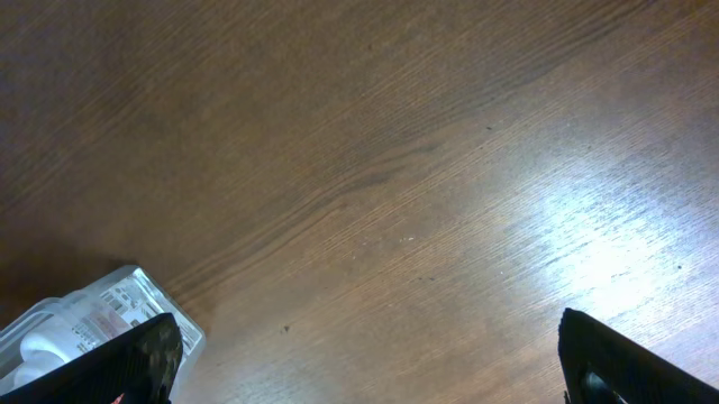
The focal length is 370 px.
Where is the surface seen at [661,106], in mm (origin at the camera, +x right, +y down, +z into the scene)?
(256, -80, 303)

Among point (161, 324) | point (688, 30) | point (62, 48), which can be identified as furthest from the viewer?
point (62, 48)

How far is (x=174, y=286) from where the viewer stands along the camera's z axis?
1.181 ft

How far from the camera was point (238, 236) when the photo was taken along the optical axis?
345mm

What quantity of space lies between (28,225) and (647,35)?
1.895 feet

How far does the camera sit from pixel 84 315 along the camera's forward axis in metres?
0.28

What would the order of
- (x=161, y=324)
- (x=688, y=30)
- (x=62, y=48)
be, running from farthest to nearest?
1. (x=62, y=48)
2. (x=688, y=30)
3. (x=161, y=324)

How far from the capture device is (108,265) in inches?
14.06

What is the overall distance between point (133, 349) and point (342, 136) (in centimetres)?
26.4

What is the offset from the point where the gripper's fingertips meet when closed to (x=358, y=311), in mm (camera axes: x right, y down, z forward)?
(3, 74, 264)

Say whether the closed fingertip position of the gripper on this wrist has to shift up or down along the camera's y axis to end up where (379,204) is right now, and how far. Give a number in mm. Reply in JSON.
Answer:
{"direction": "up", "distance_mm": 31}

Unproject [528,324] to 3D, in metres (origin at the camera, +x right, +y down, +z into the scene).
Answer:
(0.169, 0.122, 0.356)

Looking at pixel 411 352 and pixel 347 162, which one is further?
pixel 411 352

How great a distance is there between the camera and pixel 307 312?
0.36 metres

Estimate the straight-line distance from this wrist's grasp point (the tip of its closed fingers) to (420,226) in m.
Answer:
0.25

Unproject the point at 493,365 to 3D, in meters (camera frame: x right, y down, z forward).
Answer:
(0.140, 0.168, 0.369)

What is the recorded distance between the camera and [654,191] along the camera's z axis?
320 millimetres

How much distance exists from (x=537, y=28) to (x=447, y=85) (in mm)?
83

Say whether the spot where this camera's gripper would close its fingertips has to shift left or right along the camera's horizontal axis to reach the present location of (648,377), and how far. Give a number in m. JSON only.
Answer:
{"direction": "right", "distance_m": 0.052}

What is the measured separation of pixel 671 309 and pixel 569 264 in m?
0.11

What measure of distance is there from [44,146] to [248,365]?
28.6 centimetres

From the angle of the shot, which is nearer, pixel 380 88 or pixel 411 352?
pixel 380 88

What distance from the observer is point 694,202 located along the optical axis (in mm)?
322

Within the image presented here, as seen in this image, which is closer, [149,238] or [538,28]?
[538,28]

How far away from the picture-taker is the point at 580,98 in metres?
0.30

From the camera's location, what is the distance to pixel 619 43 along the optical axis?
11.55 inches

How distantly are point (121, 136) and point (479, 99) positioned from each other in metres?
0.32
